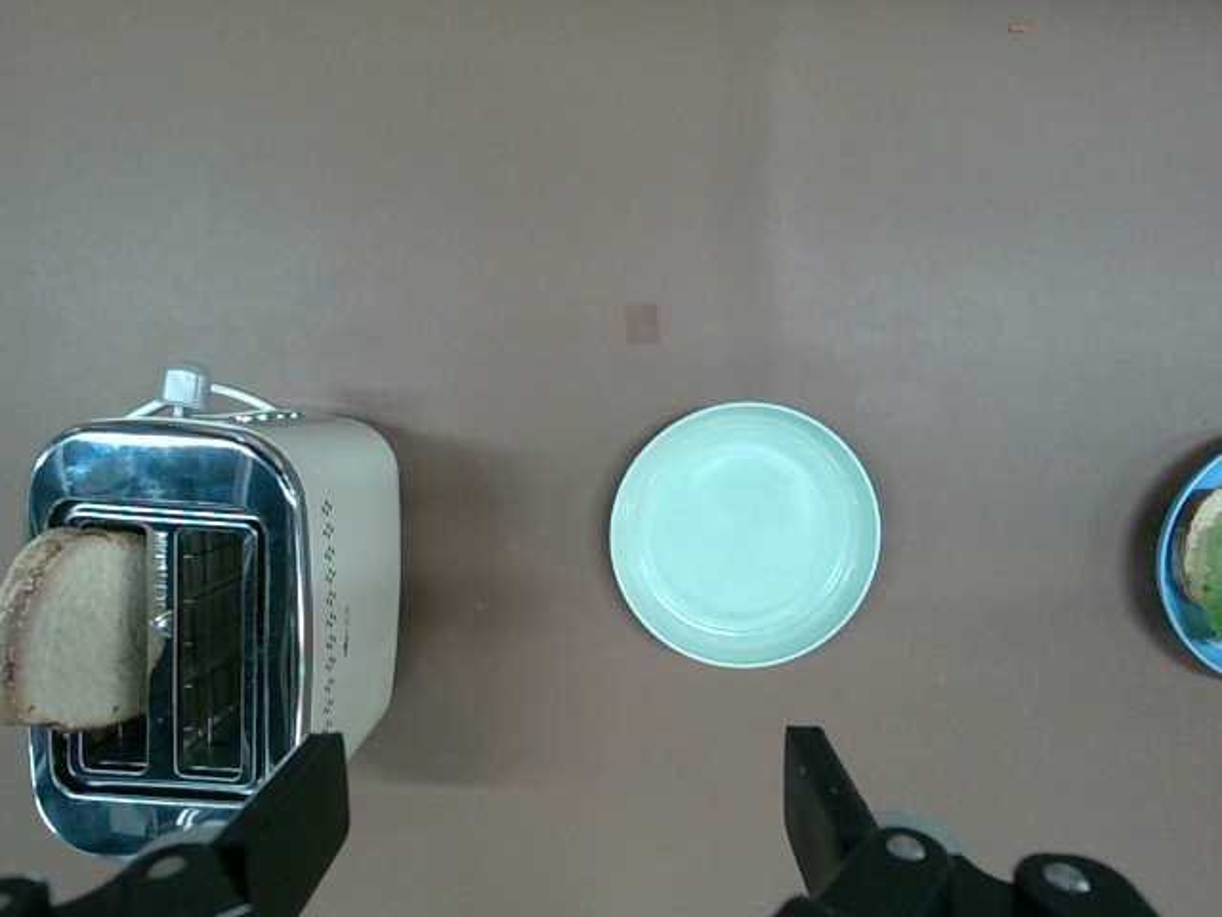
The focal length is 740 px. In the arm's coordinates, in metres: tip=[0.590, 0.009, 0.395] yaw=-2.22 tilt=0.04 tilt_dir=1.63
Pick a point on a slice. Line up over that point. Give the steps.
Slice: pixel (73, 593)
Spot straight below the gripper: (618, 492)
Gap right in the image ≈ -0.264 m
Gap up in the image ≈ -0.019 m
Image right, in the arm's axes = (cos(yaw), sin(yaw)) = (cos(-2.22), sin(-2.22)) = (-0.605, -0.797)
Image up, in the arm's axes = (-sin(yaw), cos(yaw)) = (0.797, -0.605)
Move = gap right × image right + gap up × image up = -0.264 × (-0.605, -0.797) + (-0.019) × (0.797, -0.605) = (0.145, 0.222) m
New position = tip + move = (0.590, 0.009) + (0.145, 0.222) = (0.735, 0.231) m
Distance to move = √(0.145² + 0.222²) = 0.265 m
Lined up before the move (within 0.02 m)? 0.265 ≥ 0.02, so no
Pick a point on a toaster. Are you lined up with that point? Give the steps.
Toaster: pixel (264, 507)
Spot straight below the gripper: (618, 492)
Gap right in the image ≈ -0.180 m
Gap up in the image ≈ 0.019 m, ignoring height (the point only appears below the landing spot because of the viewpoint)
Image right, in the arm's axes = (cos(yaw), sin(yaw)) = (cos(-2.22), sin(-2.22)) = (-0.605, -0.797)
Image up, in the arm's axes = (-sin(yaw), cos(yaw)) = (0.797, -0.605)
Move = gap right × image right + gap up × image up = -0.180 × (-0.605, -0.797) + 0.019 × (0.797, -0.605) = (0.124, 0.132) m
New position = tip + move = (0.590, 0.009) + (0.124, 0.132) = (0.714, 0.141) m
Distance to move = √(0.124² + 0.132²) = 0.181 m
Lined up (within 0.02 m)? 0.181 ≥ 0.02, so no
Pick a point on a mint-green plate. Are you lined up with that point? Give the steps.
Mint-green plate: pixel (745, 514)
Spot straight below the gripper: (618, 492)
Gap right in the image ≈ 0.096 m
Gap up in the image ≈ -0.020 m
Image right, in the arm's axes = (cos(yaw), sin(yaw)) = (cos(-2.22), sin(-2.22)) = (-0.605, -0.797)
Image up, in the arm's axes = (-sin(yaw), cos(yaw)) = (0.797, -0.605)
Move = gap right × image right + gap up × image up = 0.096 × (-0.605, -0.797) + (-0.020) × (0.797, -0.605) = (-0.074, -0.064) m
New position = tip + move = (0.590, 0.009) + (-0.074, -0.064) = (0.516, -0.055) m
Distance to move = √((-0.074)² + (-0.064)²) = 0.098 m
Lined up (within 0.02 m)? 0.098 ≥ 0.02, so no
